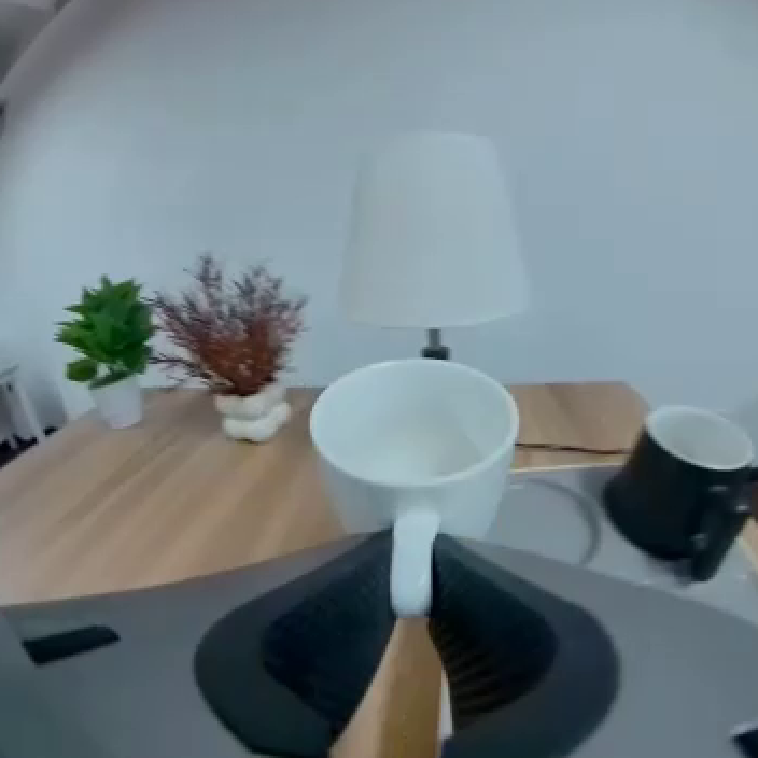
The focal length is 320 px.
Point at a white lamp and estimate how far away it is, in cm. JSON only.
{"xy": [433, 257], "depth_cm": 26.1}
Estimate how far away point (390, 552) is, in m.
0.096
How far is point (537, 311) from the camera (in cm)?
55.9
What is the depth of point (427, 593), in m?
0.094
